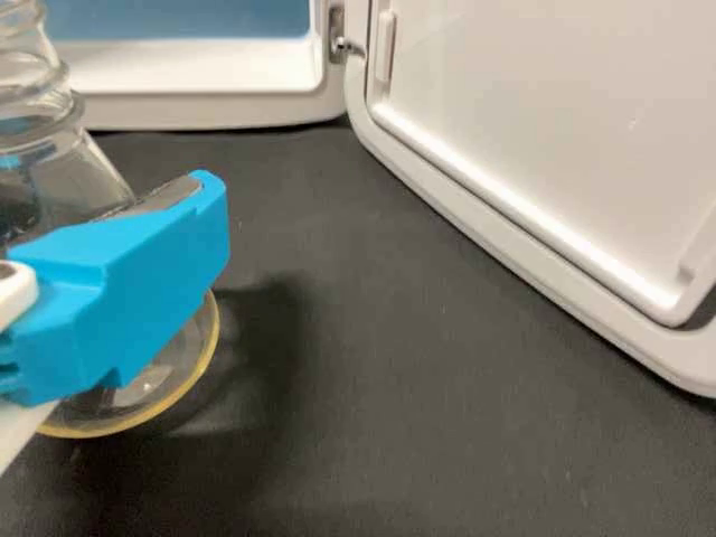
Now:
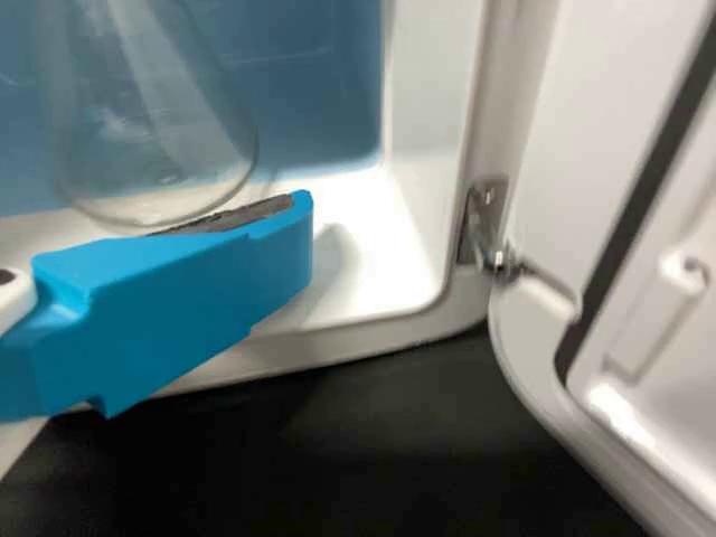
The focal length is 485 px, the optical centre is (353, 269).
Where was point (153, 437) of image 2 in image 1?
[165, 144]
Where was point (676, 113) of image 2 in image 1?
out of view
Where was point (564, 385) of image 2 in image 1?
[368, 110]
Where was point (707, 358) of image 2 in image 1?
[403, 60]
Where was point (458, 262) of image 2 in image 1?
[330, 61]
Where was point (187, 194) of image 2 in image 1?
[195, 42]
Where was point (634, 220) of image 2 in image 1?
out of view
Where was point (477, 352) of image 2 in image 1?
[346, 131]
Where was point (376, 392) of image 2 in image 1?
[286, 140]
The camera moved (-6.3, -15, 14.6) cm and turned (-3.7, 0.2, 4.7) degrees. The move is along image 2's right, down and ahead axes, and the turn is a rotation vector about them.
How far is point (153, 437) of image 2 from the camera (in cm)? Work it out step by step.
In image 1: (165, 144)
Lens distortion: small
Without the rotation = (165, 144) rotated by (3.7, -0.2, -4.7) degrees = (149, 126)
Parallax in y = 126 - 437 = -311 px
Pixels from centre = 126 - 269 = -143 px
Depth = (focal length × move down - pixels from centre × move ahead) / parallax = (485 × (-15) - (-143) × 14.6) / (-311) = (-7275 - (-2087.8)) / (-311) = -5187.2 / (-311) = 16.7 cm
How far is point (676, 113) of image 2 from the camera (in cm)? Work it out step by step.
In image 1: out of view, so can't triangulate
Depth by eye ≈ 8.9 cm
